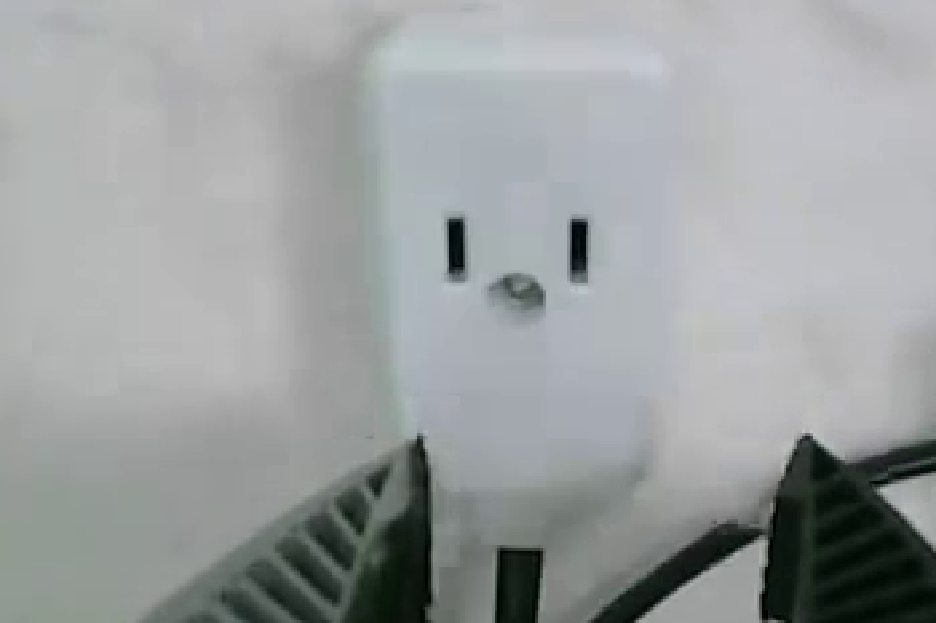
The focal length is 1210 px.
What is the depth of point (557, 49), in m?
0.130
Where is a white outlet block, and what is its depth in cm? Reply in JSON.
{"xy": [517, 145], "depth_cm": 13.3}
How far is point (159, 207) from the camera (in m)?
0.139
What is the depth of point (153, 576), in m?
0.159
